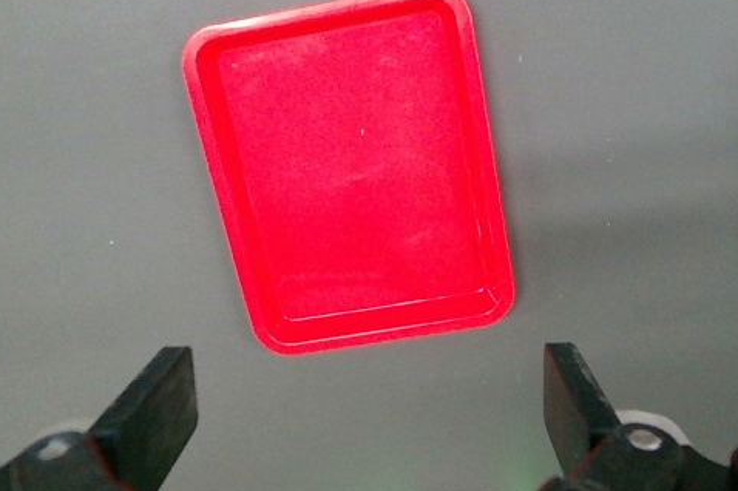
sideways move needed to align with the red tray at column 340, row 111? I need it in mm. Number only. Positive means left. 56
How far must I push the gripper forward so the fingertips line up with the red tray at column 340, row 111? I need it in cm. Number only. 41.7
